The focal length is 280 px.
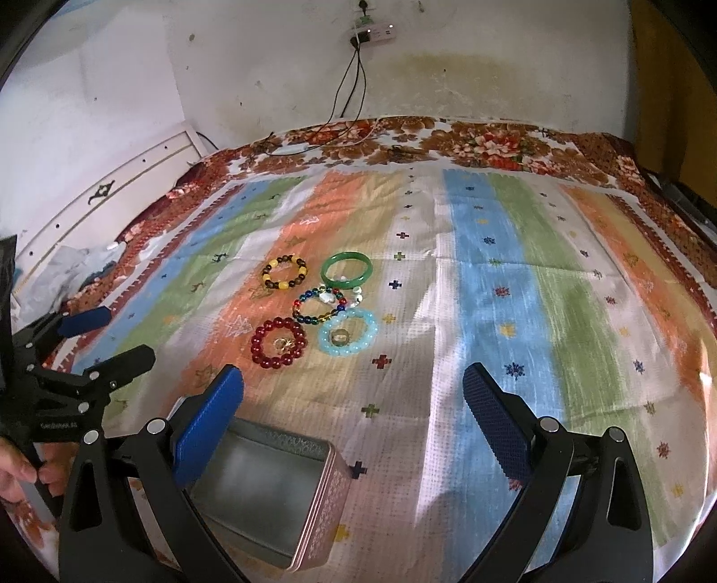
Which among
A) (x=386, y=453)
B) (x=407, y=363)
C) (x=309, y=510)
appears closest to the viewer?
(x=309, y=510)

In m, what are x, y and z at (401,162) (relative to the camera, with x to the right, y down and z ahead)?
(0.126, -0.376, 0.718)

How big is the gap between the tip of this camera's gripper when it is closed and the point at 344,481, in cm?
10.5

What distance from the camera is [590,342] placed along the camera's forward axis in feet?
0.78

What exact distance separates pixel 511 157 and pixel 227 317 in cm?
86.6

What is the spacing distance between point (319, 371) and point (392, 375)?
76mm

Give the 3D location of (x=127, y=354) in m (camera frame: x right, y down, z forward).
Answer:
(-0.138, 0.036, 0.119)

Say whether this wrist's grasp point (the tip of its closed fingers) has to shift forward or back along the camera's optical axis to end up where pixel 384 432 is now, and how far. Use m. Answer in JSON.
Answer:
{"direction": "forward", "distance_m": 0.084}

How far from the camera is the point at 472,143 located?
74.7 centimetres

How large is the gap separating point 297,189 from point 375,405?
0.58m

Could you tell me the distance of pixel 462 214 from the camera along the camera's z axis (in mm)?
464

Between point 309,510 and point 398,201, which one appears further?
point 398,201

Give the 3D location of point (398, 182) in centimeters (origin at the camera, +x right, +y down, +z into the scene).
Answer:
(9.7, -26.3, 61.3)

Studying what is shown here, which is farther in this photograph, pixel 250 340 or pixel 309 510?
pixel 250 340

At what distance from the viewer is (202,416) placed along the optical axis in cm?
7.2

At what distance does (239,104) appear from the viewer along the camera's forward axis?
0.95m

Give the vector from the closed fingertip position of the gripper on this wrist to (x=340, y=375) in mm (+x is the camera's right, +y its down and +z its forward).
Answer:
(-19, 46, 141)

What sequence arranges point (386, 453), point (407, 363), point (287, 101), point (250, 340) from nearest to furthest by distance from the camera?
point (386, 453)
point (407, 363)
point (250, 340)
point (287, 101)

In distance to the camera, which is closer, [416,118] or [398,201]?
[398,201]

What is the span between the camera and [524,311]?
0.960 ft

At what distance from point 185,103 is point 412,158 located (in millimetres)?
1212

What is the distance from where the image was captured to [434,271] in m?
0.36

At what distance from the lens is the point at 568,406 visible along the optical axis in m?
0.20

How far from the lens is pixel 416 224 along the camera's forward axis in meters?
0.46

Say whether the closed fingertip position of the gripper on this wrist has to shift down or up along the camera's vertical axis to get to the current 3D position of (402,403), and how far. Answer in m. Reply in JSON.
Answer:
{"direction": "down", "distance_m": 0.062}

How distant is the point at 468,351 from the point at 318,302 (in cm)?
19.5

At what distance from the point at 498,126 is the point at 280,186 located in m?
0.80
